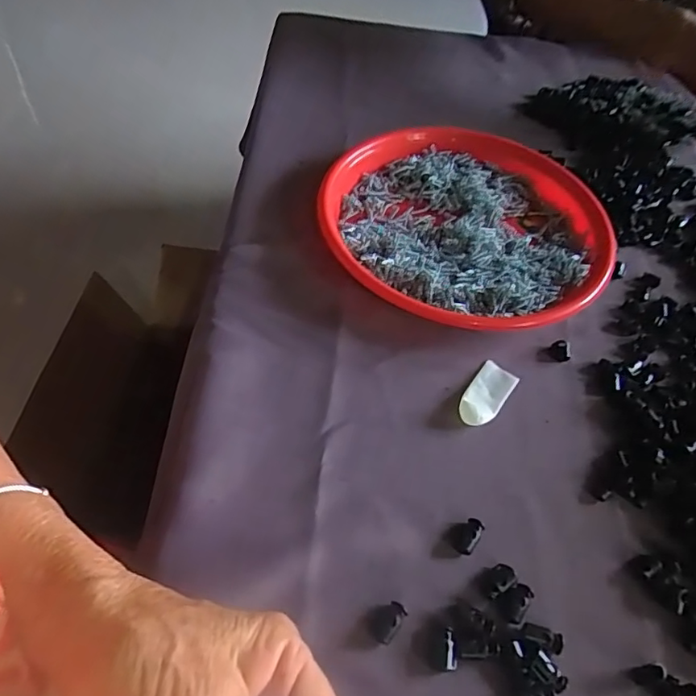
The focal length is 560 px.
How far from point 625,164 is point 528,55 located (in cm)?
23.6

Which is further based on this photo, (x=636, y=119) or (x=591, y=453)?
(x=636, y=119)

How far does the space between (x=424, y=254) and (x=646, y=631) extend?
0.936 feet

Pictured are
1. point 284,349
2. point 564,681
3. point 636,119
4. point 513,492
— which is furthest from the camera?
point 636,119

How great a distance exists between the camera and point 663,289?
0.447 metres

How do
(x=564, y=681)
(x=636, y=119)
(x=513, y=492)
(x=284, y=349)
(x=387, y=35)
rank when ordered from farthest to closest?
(x=387, y=35)
(x=636, y=119)
(x=284, y=349)
(x=513, y=492)
(x=564, y=681)

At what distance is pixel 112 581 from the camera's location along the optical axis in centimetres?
21.8

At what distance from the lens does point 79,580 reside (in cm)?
21.6

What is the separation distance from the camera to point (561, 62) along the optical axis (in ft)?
2.106

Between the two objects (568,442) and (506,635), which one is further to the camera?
(568,442)

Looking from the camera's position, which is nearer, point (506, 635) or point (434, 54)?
point (506, 635)

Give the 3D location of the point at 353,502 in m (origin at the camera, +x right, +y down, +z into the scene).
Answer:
(0.003, 0.092, 0.331)

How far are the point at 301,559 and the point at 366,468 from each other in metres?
0.067

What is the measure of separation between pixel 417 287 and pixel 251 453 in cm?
17.7

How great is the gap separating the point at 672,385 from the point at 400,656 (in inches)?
10.37

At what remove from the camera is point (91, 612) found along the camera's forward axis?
20.8 cm

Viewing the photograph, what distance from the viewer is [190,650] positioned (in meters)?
0.202

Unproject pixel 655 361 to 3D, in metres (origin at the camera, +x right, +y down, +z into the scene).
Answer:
(0.224, 0.010, 0.405)

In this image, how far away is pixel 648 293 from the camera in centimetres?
44.5

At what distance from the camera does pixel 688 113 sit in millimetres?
600

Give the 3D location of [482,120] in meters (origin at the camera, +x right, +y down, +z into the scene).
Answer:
(0.146, -0.248, 0.604)

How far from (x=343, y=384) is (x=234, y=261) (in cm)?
13.9

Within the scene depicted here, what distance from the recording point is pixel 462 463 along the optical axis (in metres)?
0.351
